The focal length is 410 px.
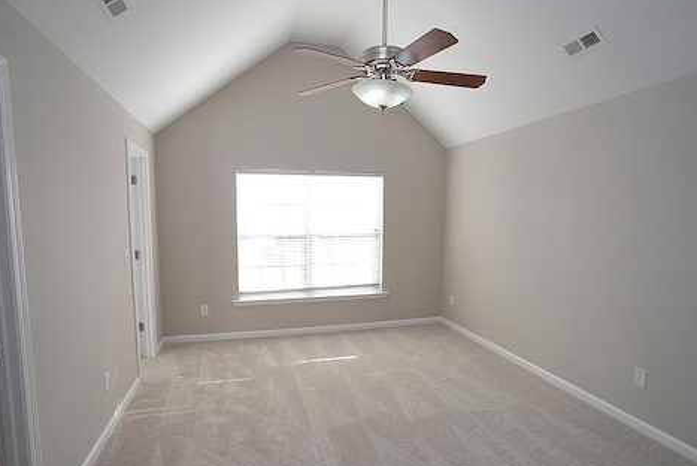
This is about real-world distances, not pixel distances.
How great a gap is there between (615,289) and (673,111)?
121 cm

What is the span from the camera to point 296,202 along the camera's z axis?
478 centimetres

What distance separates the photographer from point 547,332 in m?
3.54

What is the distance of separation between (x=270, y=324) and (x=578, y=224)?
10.7 ft

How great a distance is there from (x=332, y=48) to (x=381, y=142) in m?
1.19

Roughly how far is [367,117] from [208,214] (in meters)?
2.11

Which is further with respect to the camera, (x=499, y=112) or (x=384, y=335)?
(x=384, y=335)

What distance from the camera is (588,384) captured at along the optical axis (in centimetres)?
311

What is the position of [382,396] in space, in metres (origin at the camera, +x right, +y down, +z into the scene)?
(0.27, 1.30, 3.18)

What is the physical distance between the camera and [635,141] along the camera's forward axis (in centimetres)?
276

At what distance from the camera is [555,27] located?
2720 millimetres

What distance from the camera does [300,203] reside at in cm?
479

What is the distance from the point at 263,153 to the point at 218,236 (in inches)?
40.7

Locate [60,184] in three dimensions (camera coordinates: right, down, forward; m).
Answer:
(-1.45, -0.24, 2.08)

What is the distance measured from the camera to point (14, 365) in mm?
1629

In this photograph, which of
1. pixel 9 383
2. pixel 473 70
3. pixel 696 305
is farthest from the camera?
pixel 473 70

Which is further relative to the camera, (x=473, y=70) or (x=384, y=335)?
(x=384, y=335)

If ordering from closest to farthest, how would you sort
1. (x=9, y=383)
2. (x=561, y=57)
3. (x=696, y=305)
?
1. (x=9, y=383)
2. (x=696, y=305)
3. (x=561, y=57)

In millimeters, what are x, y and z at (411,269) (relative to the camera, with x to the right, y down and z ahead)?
(782, 470, 5115)

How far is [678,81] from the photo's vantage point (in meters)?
2.49

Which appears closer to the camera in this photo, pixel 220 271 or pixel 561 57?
pixel 561 57

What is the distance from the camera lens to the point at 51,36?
1983 mm

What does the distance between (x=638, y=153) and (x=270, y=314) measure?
370cm
